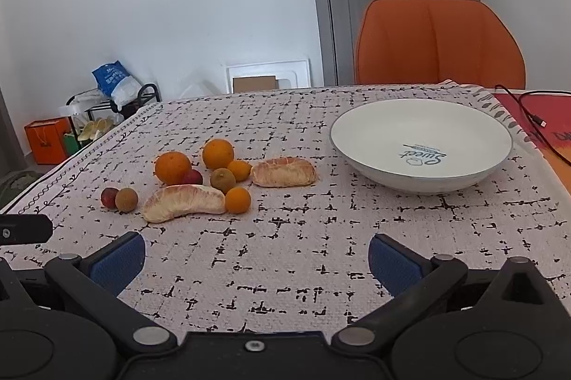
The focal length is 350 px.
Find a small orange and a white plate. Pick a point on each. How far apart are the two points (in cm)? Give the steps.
Small orange: at (217, 152), depth ≈ 40.3 cm
White plate: at (415, 145), depth ≈ 38.5 cm
Gap in the image plane ≈ 23.3 cm
Depth gap = 40.3 - 38.5 = 1.8 cm
Straight-line distance = √(gap in the image plane² + depth gap²) = √(23.3² + 1.8²) = 23.4 cm
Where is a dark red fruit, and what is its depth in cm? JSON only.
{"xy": [108, 194], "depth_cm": 36.6}
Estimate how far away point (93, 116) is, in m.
2.12
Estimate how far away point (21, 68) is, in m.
2.27
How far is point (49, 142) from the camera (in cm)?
230.3
